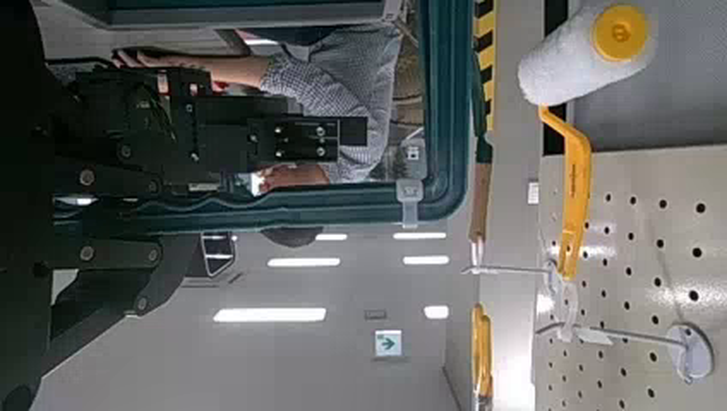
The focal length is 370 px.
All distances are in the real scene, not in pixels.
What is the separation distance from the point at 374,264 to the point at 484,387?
320.5cm

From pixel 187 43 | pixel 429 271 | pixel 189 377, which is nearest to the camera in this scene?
pixel 187 43

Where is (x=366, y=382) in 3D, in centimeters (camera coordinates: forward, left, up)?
(292.9, -0.2, -137.0)

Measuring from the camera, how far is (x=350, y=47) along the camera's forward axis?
1103 millimetres

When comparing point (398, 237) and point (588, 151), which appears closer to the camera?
point (588, 151)

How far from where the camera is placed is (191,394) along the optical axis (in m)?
2.88

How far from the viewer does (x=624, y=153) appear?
0.983 ft

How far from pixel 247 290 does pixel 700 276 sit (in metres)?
3.53

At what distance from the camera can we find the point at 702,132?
26.6 centimetres

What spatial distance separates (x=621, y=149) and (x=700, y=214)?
130 millimetres

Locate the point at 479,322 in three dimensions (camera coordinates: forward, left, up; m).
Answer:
(0.409, -0.125, -0.125)

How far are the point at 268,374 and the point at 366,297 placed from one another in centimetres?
103.2

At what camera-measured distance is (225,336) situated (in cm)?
316.3

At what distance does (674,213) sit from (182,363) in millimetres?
3494

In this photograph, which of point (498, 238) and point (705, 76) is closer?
point (705, 76)

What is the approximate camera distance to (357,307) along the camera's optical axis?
10.917 ft

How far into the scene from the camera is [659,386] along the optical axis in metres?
0.27

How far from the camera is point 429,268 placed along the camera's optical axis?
356.5 centimetres

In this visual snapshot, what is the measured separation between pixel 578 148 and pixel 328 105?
31.72 inches

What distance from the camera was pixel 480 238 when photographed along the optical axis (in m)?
0.41

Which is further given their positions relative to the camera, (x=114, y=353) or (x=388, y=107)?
(x=114, y=353)

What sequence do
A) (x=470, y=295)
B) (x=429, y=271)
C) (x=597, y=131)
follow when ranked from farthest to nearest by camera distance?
1. (x=429, y=271)
2. (x=470, y=295)
3. (x=597, y=131)

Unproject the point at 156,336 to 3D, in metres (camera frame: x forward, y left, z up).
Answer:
(3.158, 1.786, -1.087)
